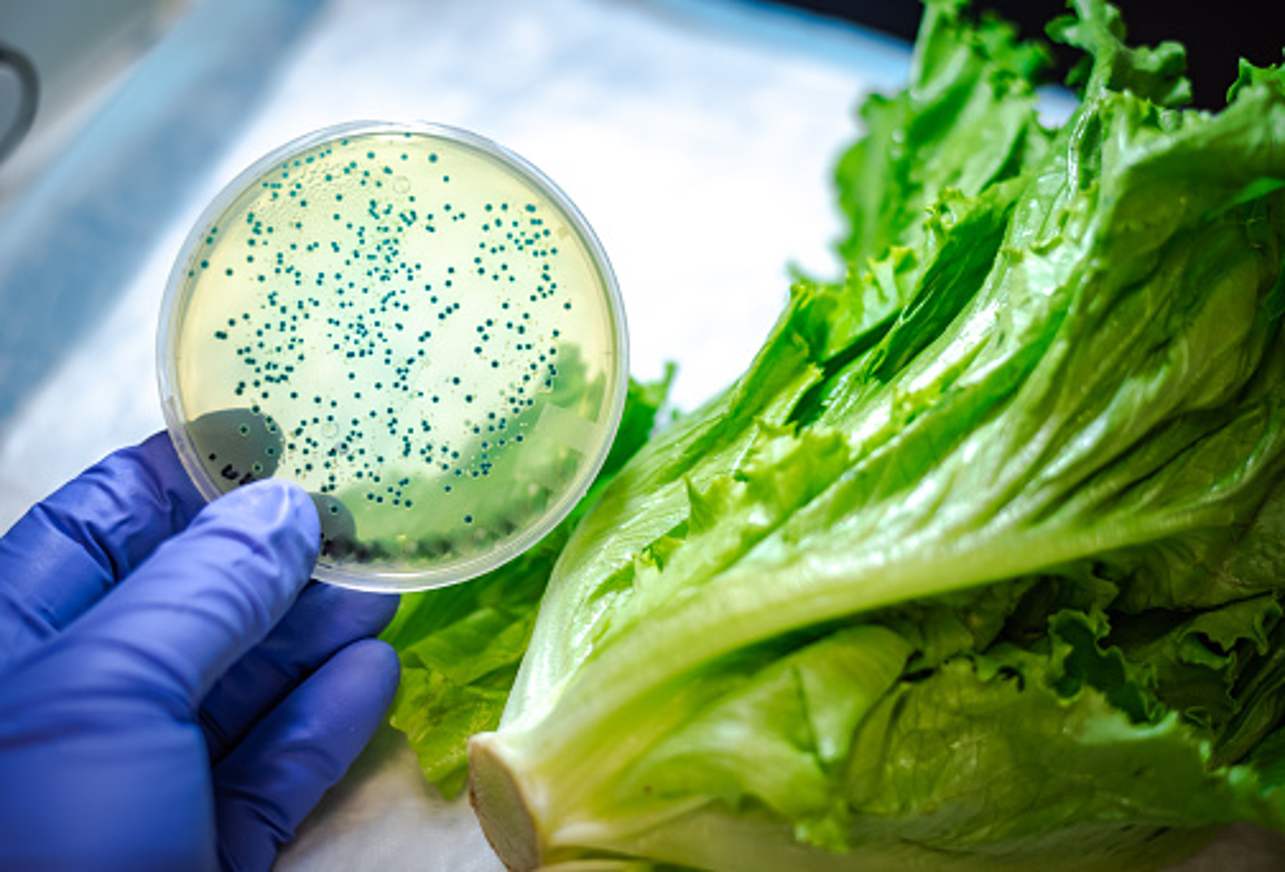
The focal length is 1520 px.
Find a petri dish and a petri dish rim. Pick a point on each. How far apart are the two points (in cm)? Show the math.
Petri dish: pixel (399, 348), depth ~ 29.3 cm
Petri dish rim: pixel (182, 299), depth ~ 29.3 cm
Gap across the image ~ 4.3 cm
Depth gap = 29.3 - 29.3 = 0.0 cm
Straight-line distance = sqrt(gap across the image**2 + depth gap**2) = sqrt(4.3**2 + 0.0**2) = 4.3 cm
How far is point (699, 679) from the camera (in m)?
0.27
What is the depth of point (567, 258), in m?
0.30
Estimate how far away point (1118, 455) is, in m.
0.26
